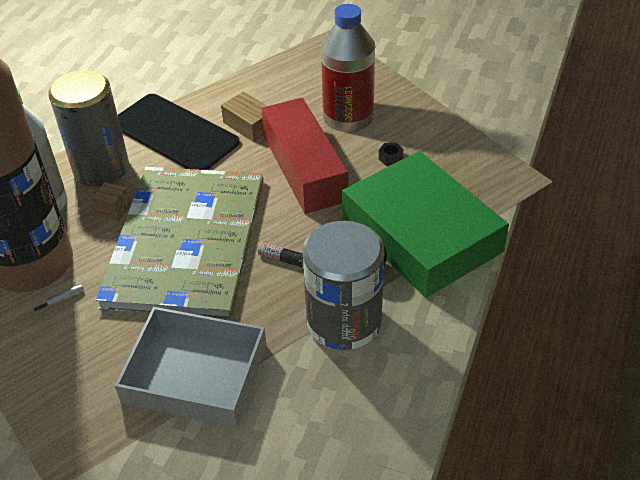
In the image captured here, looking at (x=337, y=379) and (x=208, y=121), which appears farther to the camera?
(x=208, y=121)

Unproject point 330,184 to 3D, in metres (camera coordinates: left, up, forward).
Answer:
(-0.011, 0.061, 0.947)

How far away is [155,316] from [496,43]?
626mm

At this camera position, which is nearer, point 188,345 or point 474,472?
point 188,345

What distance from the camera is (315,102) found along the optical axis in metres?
1.10

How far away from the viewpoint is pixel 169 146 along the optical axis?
1.04 meters

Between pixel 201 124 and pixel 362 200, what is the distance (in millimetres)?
263

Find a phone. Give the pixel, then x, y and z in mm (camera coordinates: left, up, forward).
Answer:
(176,132), at (175, 131, 1058)

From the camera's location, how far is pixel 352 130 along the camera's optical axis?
1060mm

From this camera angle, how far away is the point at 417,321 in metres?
0.86

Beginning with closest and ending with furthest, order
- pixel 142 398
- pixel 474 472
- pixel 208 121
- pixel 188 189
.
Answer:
pixel 142 398 < pixel 188 189 < pixel 208 121 < pixel 474 472

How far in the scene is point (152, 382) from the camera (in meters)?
0.81

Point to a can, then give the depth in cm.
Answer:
(343, 284), 76.1 cm

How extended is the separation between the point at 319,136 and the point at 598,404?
827 millimetres

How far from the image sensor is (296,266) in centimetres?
91.3

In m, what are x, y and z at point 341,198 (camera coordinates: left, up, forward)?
(-0.024, 0.046, 0.969)

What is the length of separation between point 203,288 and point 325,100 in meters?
0.30

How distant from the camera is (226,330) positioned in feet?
2.75

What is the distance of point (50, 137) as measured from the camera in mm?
1071
